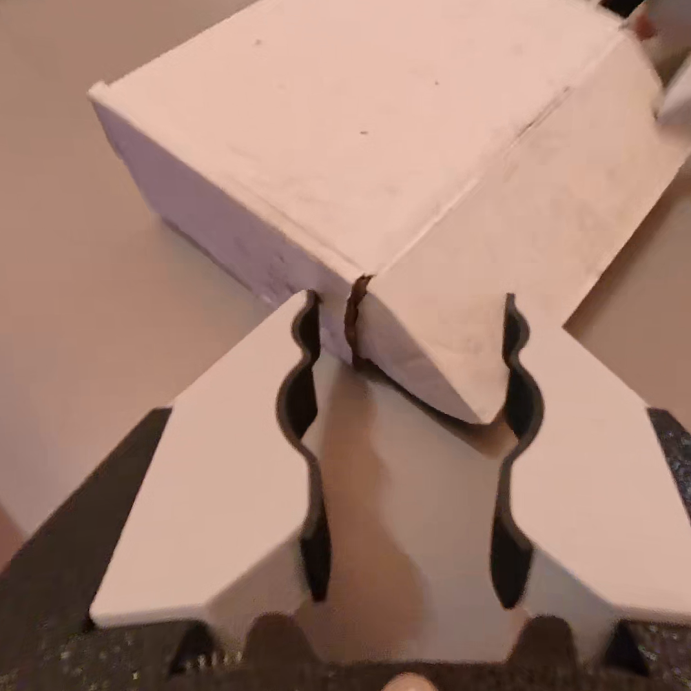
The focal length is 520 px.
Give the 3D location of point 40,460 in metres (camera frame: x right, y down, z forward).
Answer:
(-0.090, 0.036, 0.173)

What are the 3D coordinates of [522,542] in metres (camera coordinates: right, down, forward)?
(0.025, 0.027, 0.067)

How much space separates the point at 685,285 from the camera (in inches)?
7.42

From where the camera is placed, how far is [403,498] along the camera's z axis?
15.9 centimetres

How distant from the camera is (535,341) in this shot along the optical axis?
4.23 inches

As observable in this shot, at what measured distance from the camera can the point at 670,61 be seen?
0.823 ft

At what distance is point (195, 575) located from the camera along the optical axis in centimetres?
6.8

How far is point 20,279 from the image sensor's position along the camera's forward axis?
20.6 cm

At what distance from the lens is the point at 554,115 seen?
16.3 cm

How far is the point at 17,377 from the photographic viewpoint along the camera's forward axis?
0.19 m

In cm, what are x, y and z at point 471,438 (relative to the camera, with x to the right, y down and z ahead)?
(4.3, 3.1, 16.6)

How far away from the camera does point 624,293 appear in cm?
18.9
